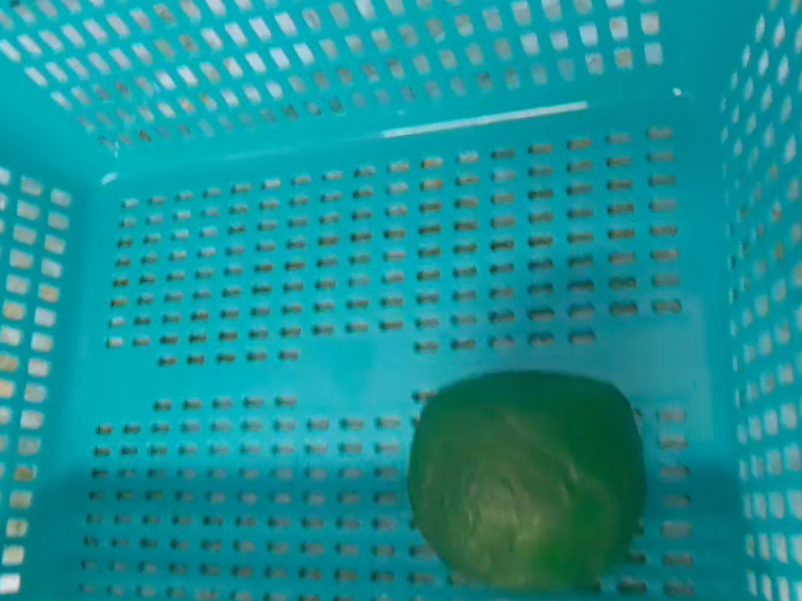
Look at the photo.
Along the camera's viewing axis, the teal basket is 308 mm out.
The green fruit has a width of 69 mm.
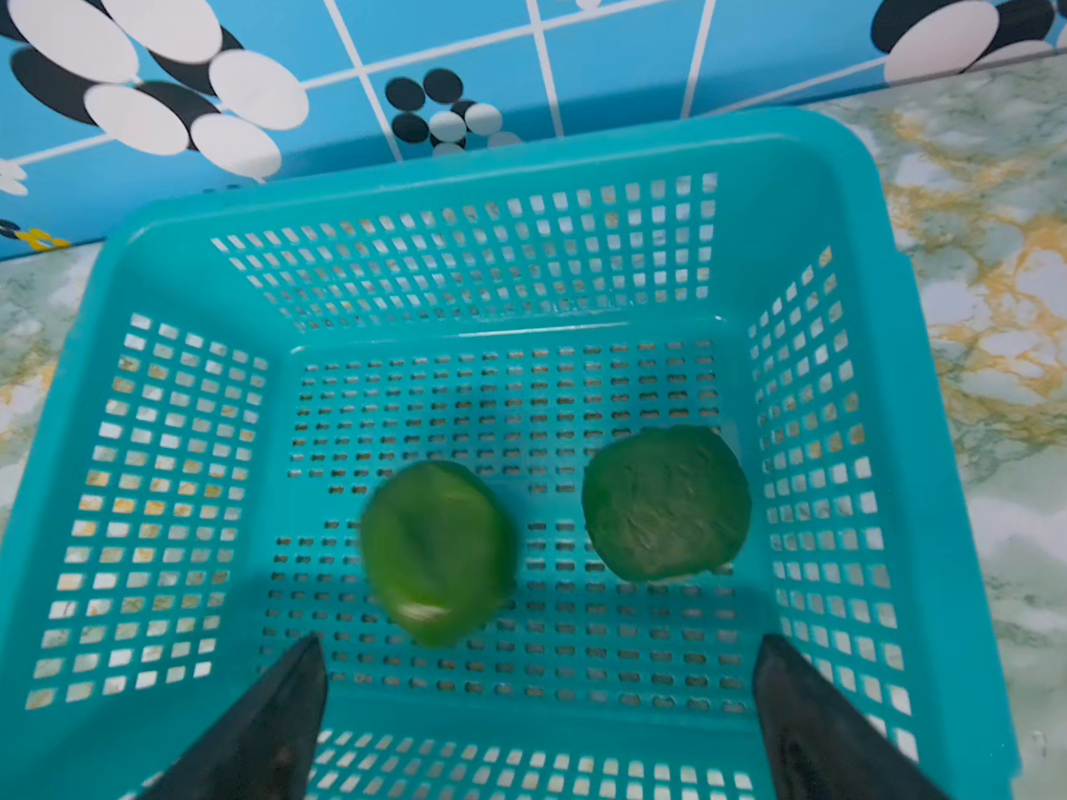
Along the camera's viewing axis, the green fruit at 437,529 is 232 mm out.
